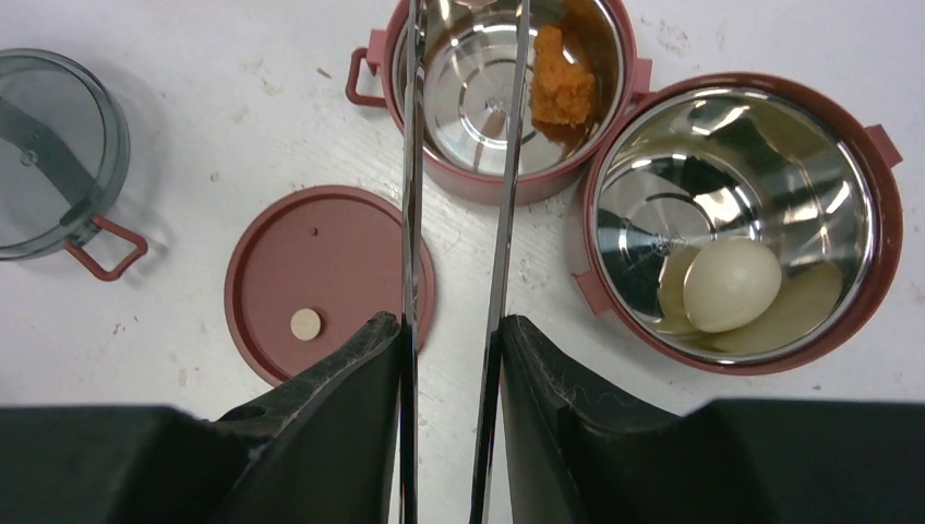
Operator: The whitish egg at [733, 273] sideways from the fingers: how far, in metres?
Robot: 0.160 right
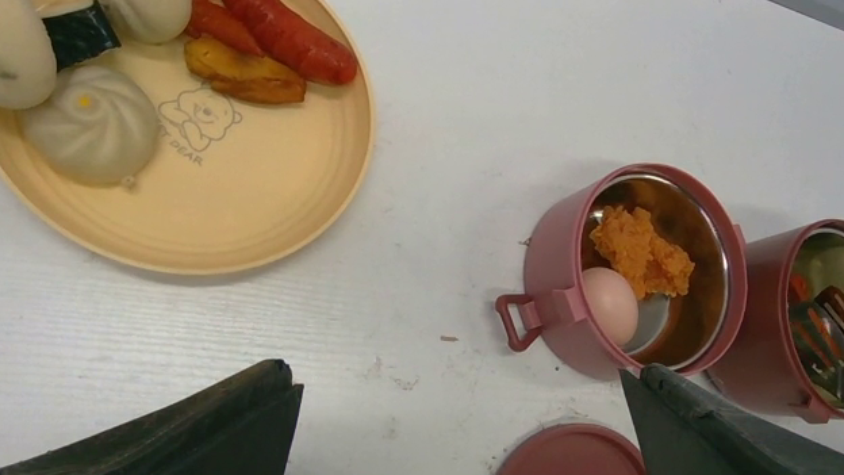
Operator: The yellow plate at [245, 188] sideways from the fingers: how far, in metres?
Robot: 0.138 left
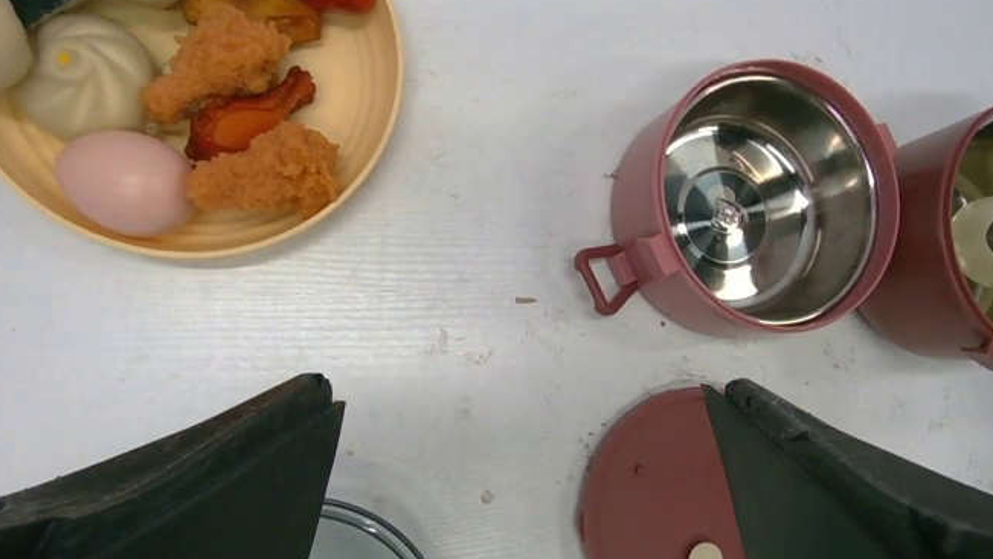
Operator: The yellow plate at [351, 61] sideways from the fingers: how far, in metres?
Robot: 0.103 left
